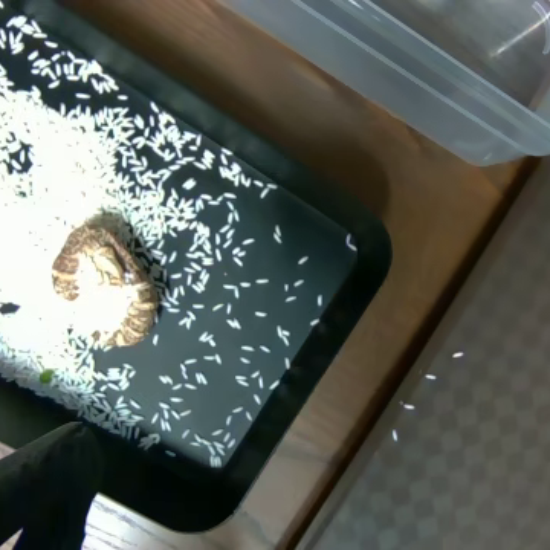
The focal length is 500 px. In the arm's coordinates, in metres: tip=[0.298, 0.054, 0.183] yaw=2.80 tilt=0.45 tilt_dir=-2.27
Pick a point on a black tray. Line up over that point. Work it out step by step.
Black tray: pixel (301, 330)
Spot straight below the gripper: (279, 324)
Error right in the image ≈ 0.013 m
Error up in the image ≈ -0.004 m
Image right, in the arm's axes = (cos(yaw), sin(yaw)) = (cos(2.80), sin(2.80)) = (-0.942, 0.335)
Image up, in the arm's axes = (-sin(yaw), cos(yaw)) = (-0.335, -0.942)
Move = error right × image right + error up × image up = 0.013 × (-0.942, 0.335) + (-0.004) × (-0.335, -0.942) = (-0.011, 0.008) m
Target = tip + move = (0.298, 0.054) + (-0.011, 0.008) = (0.287, 0.062) m
Distance to move = √((-0.011)² + 0.008²) = 0.014 m
Lined up before the move (within 0.02 m)? 0.014 < 0.02, so yes
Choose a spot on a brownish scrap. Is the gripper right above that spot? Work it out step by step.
Brownish scrap: pixel (107, 278)
Spot straight below the gripper: (279, 324)
Error right in the image ≈ -0.086 m
Error up in the image ≈ 0.027 m
Image right, in the arm's axes = (cos(yaw), sin(yaw)) = (cos(2.80), sin(2.80)) = (-0.942, 0.335)
Image up, in the arm's axes = (-sin(yaw), cos(yaw)) = (-0.335, -0.942)
Move = error right × image right + error up × image up = -0.086 × (-0.942, 0.335) + 0.027 × (-0.335, -0.942) = (0.072, -0.054) m
Target = tip + move = (0.298, 0.054) + (0.072, -0.054) = (0.370, 0.000) m
Distance to move = √(0.072² + (-0.054)²) = 0.090 m
Lined up (within 0.02 m)? 0.090 ≥ 0.02, so no
